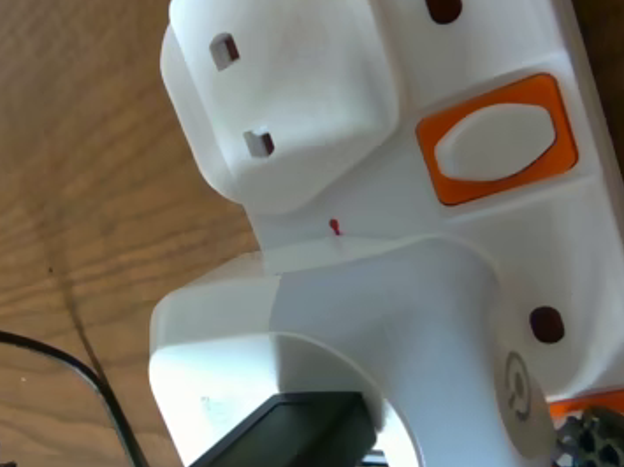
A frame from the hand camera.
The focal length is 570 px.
| distance from camera to the surface at (x=79, y=65) | 171 millimetres |
| Distance (the surface at (x=197, y=404), the surface at (x=312, y=41)) | 65 millimetres |
| range to the surface at (x=185, y=367) | 95 millimetres |
| dist the surface at (x=48, y=330) to the surface at (x=185, y=367) | 168 millimetres |
